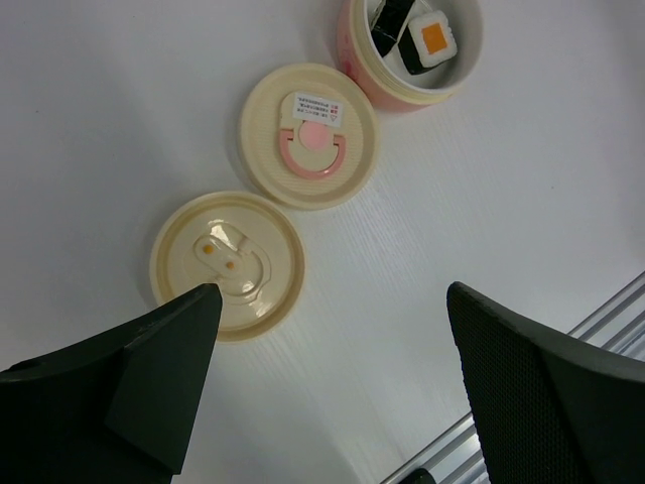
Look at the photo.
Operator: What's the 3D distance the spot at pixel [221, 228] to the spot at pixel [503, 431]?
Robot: about 24.7 centimetres
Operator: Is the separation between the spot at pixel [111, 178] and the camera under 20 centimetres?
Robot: no
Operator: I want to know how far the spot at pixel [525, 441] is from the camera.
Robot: about 8.8 centimetres
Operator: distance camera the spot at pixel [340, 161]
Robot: about 32.0 centimetres
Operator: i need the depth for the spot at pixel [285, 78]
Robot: about 30.3 centimetres
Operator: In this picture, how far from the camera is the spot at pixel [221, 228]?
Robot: about 30.3 centimetres
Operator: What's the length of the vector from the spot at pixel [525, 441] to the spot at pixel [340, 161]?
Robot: about 25.9 centimetres
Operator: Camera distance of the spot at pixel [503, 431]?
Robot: about 10.0 centimetres
